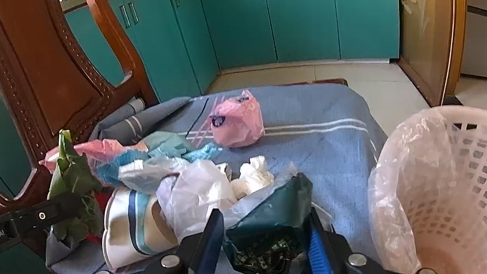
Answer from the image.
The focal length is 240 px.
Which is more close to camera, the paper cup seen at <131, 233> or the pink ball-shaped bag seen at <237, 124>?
The paper cup is nearer the lens.
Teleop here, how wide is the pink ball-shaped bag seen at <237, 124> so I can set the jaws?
6.6 centimeters, roughly.
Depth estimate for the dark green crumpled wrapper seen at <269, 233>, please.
10.1 centimeters from the camera.
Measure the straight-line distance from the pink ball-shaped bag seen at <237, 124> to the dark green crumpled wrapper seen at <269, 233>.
Looks like 19.9 centimeters.
